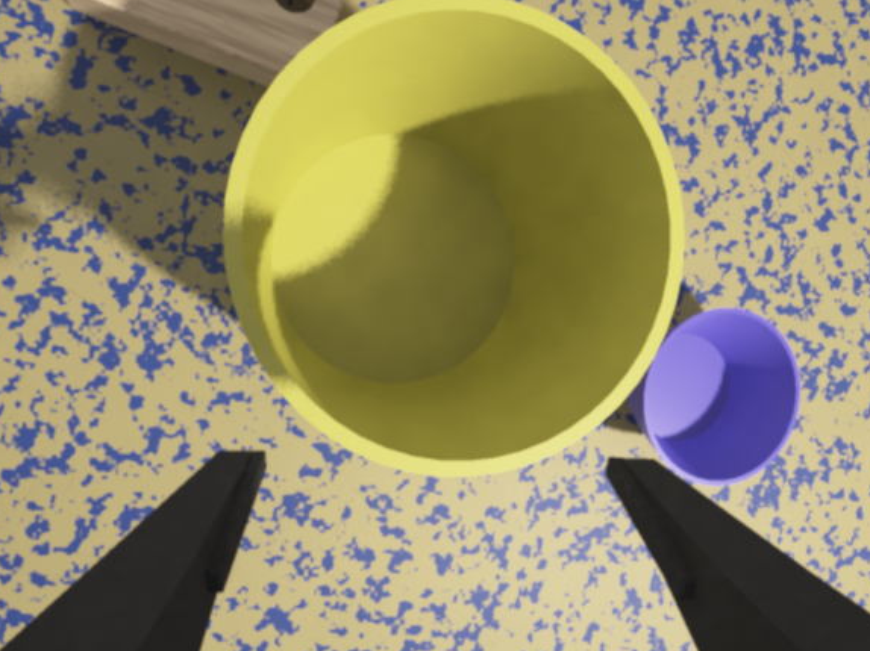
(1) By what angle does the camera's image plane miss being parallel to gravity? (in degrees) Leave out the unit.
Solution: 74
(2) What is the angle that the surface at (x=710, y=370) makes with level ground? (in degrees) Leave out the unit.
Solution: 0
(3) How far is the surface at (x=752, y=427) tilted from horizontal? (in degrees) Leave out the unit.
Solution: 68
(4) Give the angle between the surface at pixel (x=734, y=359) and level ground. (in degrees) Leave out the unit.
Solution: 66
